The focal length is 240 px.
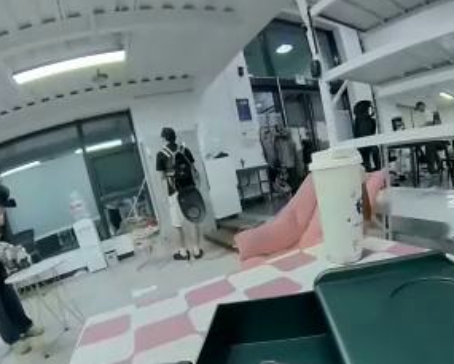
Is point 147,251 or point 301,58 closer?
point 147,251

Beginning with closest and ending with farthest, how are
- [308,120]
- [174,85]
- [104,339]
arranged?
[104,339], [174,85], [308,120]

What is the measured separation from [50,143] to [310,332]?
16.376ft

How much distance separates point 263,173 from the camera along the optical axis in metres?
5.042

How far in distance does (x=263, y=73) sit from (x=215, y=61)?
2.301 m

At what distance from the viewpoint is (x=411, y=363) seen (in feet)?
0.288

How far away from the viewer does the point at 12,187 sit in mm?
3520

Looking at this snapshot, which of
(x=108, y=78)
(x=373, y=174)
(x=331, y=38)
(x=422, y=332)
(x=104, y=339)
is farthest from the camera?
(x=331, y=38)

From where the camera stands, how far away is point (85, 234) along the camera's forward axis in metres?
3.460

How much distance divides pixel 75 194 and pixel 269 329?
13.568 feet

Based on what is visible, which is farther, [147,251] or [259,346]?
[147,251]

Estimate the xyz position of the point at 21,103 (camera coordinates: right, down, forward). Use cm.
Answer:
(-325.8, -146.4, 326.1)

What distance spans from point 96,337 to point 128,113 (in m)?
4.706

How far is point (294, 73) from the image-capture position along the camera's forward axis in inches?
238.64

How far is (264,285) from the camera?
0.368 meters

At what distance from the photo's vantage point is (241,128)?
4.967 metres

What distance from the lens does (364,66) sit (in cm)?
122.4

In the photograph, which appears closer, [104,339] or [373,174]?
[104,339]

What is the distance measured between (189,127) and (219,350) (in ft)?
15.042

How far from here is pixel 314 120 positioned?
19.894 ft

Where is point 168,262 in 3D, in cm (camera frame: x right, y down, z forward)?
(-85.5, 113.0, 323.9)

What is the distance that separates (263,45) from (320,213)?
641.7 cm

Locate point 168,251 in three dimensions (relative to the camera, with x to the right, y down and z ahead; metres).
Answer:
(-0.986, 1.122, 3.785)
